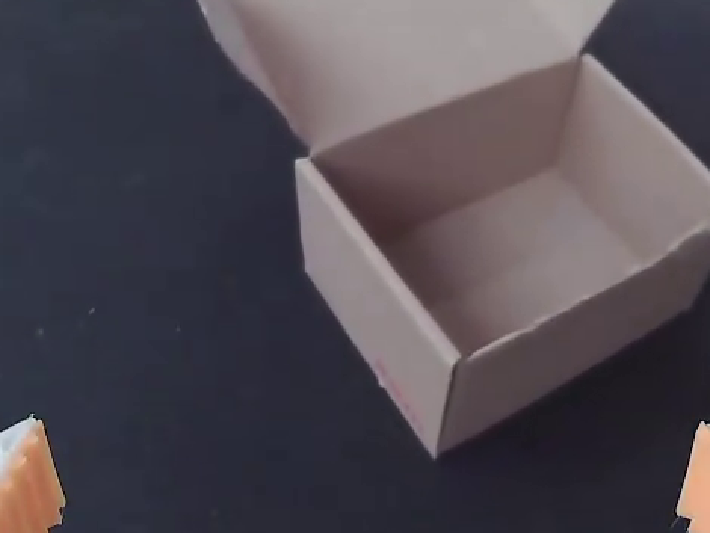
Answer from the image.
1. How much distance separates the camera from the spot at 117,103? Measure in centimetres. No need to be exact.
It's about 53 cm away.
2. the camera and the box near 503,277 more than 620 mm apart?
No
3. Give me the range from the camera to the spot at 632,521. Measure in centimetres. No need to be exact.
Maybe 36 cm.
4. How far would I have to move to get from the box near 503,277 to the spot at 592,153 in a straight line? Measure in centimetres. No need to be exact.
That's roughly 9 cm.
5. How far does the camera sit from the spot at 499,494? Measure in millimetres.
374 mm from the camera.
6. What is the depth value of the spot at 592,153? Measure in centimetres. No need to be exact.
The spot at 592,153 sits about 45 cm away.
